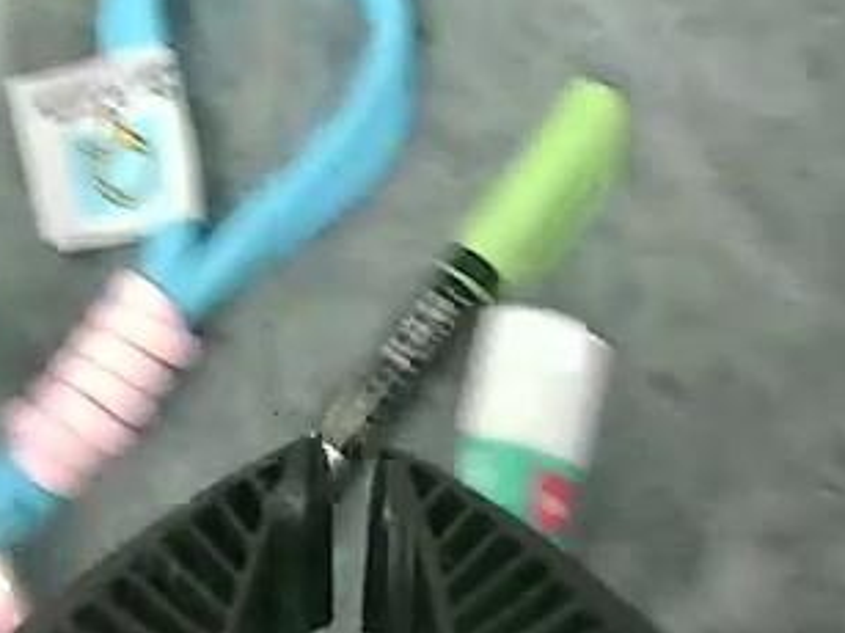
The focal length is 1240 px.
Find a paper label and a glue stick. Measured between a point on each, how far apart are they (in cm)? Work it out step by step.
Paper label: at (100, 125), depth ≈ 21.5 cm
Glue stick: at (535, 372), depth ≈ 20.3 cm
Offset in the image plane ≈ 8.5 cm
Depth offset = 21.5 − 20.3 = 1.2 cm
Straight-line distance = √(offset in the image plane² + depth offset²) = √(8.5² + 1.2²) = 8.6 cm
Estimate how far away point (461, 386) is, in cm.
21.6
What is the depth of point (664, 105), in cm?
23.3
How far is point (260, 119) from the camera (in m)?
0.221
